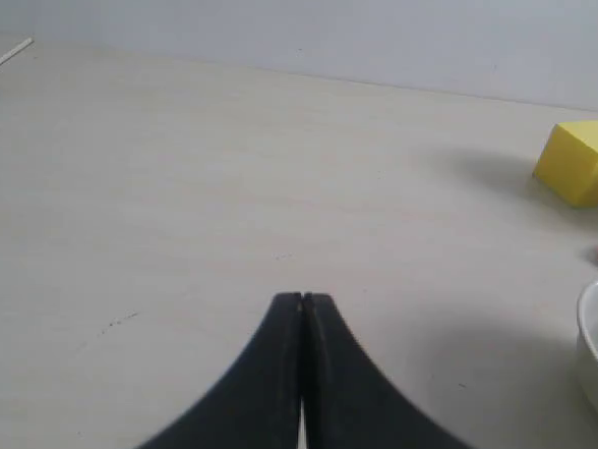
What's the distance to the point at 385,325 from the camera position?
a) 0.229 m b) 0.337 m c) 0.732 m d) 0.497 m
b
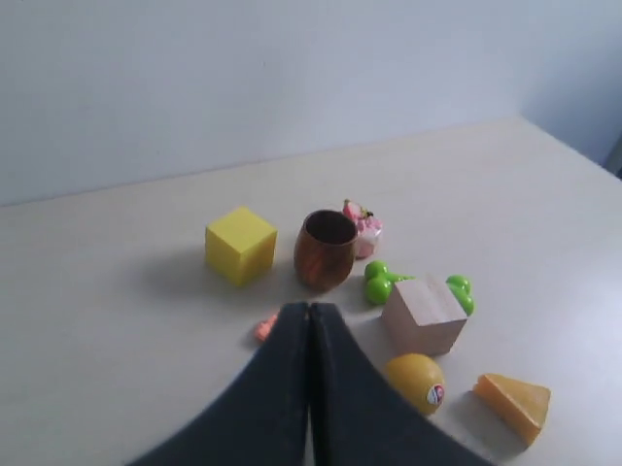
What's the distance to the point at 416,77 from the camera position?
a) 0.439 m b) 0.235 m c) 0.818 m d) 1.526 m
c
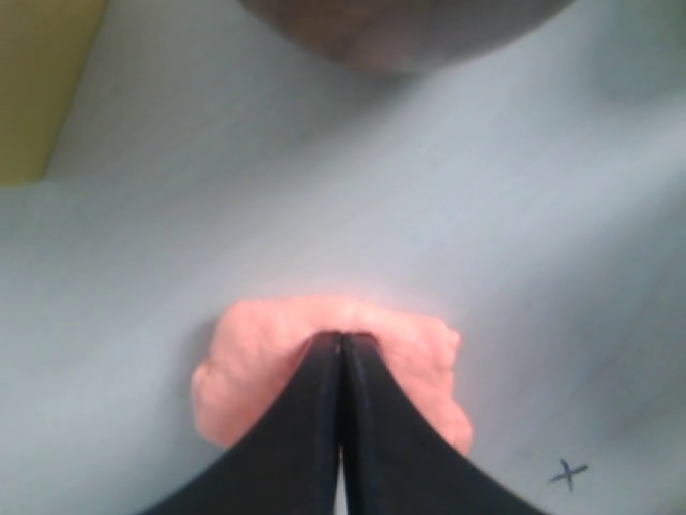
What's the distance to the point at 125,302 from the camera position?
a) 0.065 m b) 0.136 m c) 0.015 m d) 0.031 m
b
